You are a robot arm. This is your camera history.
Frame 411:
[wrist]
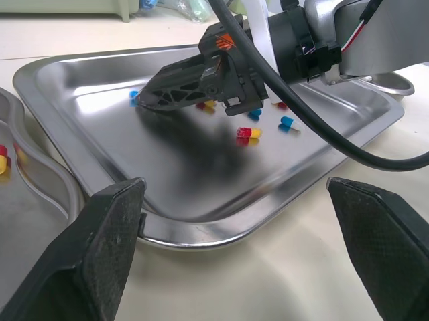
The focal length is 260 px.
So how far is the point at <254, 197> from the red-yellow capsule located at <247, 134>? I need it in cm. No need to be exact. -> 6 cm
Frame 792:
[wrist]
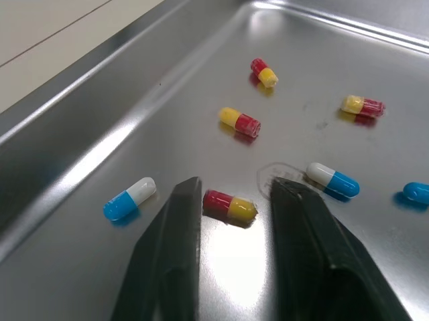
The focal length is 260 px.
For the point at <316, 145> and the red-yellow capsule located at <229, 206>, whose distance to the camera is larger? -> The point at <316, 145>
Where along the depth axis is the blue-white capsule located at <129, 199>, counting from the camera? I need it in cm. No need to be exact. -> 10 cm
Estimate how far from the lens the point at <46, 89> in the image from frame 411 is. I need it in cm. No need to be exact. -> 18 cm
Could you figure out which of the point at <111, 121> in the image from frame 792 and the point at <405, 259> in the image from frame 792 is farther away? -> The point at <111, 121> in the image from frame 792
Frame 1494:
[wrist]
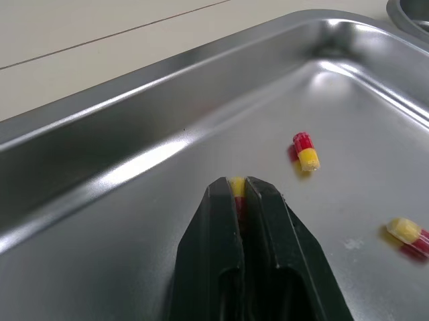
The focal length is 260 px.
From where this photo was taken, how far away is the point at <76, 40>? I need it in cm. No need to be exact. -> 15 cm
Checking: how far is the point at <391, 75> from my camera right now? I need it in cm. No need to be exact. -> 15 cm
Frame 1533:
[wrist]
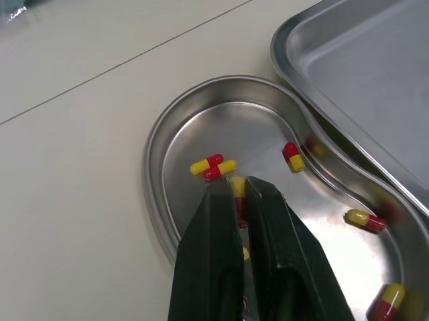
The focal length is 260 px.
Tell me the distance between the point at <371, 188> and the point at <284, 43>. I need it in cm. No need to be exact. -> 11 cm
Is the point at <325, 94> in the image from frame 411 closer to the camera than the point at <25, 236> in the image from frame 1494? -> No
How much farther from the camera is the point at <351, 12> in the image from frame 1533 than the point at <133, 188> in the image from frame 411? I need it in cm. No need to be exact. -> 12 cm
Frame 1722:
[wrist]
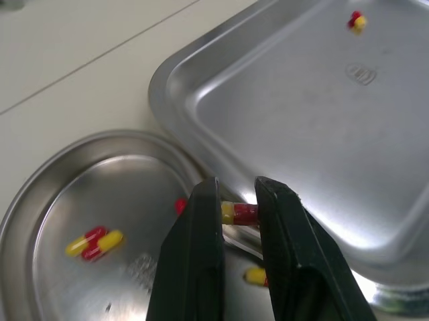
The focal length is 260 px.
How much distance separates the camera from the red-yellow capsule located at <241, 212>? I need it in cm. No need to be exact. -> 10 cm
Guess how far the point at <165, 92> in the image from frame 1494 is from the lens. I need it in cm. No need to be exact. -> 11 cm
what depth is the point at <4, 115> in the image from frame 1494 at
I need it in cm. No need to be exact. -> 12 cm
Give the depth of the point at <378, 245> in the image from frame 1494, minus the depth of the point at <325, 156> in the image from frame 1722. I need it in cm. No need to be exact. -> -8 cm
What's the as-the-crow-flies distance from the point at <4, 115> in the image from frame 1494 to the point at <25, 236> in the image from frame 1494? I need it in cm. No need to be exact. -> 6 cm
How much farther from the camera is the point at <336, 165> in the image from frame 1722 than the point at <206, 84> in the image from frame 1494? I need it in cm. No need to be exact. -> 6 cm
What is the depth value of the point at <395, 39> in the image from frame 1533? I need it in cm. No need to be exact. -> 21 cm
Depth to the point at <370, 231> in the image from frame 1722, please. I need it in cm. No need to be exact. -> 15 cm
